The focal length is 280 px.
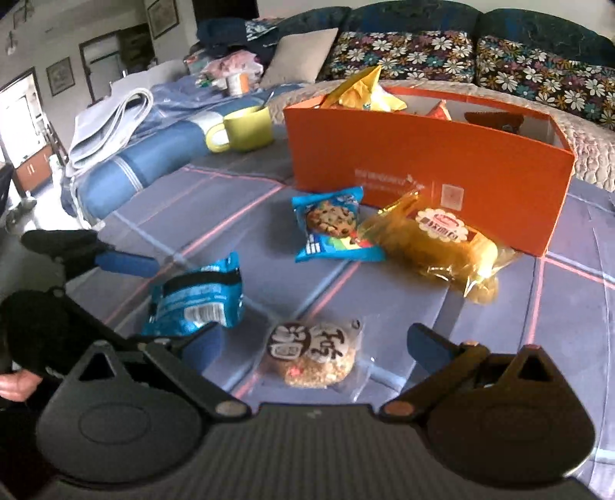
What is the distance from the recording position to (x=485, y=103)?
280 mm

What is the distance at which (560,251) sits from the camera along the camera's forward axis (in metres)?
0.203

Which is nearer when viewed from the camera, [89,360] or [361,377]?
[89,360]

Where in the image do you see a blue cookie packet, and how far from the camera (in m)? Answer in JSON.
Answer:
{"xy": [332, 227], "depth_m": 0.237}

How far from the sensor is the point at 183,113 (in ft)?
3.142

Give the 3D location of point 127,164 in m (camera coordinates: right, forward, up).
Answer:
(-0.586, 0.711, 0.281)

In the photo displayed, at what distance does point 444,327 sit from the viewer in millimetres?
175

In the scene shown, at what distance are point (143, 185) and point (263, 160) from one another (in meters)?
0.546

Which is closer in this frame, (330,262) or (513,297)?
(513,297)

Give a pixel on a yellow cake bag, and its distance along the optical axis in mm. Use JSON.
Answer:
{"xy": [438, 242], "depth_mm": 188}

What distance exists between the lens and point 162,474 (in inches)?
1.27

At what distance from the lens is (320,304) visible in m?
0.207

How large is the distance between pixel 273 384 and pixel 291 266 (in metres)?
0.107

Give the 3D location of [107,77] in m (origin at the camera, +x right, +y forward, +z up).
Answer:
(-3.657, 3.258, 3.109)

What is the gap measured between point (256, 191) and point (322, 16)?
1.706m

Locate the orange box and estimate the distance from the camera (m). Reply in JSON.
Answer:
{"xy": [423, 169], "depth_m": 0.229}

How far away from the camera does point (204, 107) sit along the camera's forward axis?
1.008 meters

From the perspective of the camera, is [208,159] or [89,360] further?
[208,159]

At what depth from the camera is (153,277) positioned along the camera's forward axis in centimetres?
25.7

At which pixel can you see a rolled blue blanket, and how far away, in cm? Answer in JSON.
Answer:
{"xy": [142, 161], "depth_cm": 74.2}

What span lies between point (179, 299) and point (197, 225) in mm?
156

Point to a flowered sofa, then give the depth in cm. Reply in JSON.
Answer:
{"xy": [423, 54], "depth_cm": 99.9}
